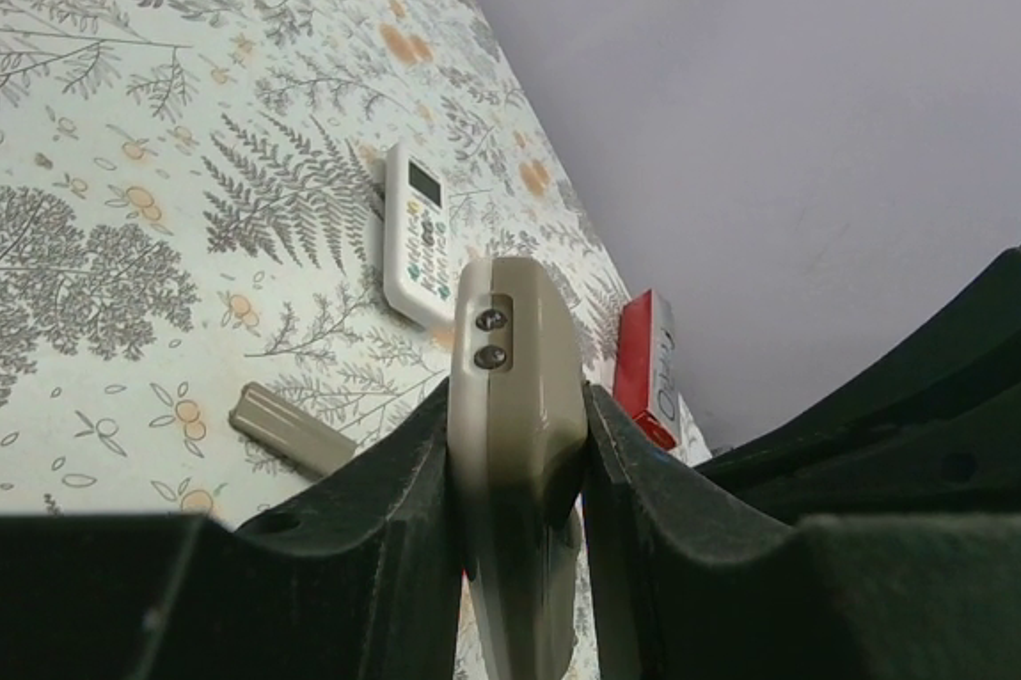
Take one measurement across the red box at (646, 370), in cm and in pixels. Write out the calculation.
Actual size: about 4.7 cm
Opposite edges: (617, 373), (670, 369)
Size in pixels = sqrt((670 - 617)^2 + (373 - 369)^2) = 53 px
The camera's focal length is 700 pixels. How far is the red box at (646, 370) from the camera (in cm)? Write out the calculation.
Distance from the camera = focal length * actual size / size in pixels = 700 * 4.7 / 53 = 62.1 cm
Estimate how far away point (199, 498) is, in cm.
25.3
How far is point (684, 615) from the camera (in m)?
0.050
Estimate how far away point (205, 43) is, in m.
0.369
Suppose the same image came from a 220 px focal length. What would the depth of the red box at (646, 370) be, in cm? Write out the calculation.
Distance from the camera = focal length * actual size / size in pixels = 220 * 4.7 / 53 = 19.5 cm
